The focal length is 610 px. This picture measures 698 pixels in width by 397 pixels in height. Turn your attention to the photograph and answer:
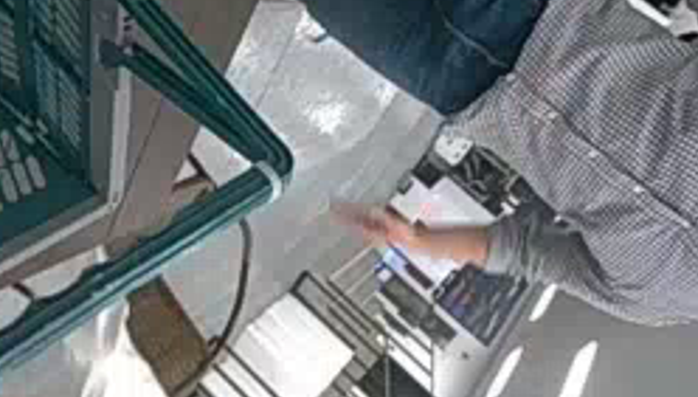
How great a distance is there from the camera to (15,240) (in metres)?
0.362

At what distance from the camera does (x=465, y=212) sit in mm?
6765

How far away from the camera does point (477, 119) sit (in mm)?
1006

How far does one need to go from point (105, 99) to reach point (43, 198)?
0.301 ft

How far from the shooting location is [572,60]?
903mm

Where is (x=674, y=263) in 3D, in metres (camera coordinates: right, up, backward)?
(0.496, -0.099, -0.901)

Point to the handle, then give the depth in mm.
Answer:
(201, 85), 272 mm

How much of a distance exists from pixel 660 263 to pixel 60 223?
2.785 ft

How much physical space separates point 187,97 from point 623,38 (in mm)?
793

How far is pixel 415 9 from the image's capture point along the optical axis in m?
1.070

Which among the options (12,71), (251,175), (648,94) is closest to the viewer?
(251,175)

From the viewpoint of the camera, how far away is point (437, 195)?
22.127 feet

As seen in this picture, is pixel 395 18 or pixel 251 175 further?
pixel 395 18

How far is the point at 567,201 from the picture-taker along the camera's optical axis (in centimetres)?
97.0

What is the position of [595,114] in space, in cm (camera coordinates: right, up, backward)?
(37.1, 12.7, -90.1)

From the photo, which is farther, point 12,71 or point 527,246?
point 527,246

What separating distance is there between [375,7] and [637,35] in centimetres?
44.8

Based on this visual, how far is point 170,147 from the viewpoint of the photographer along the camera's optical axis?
2.392ft
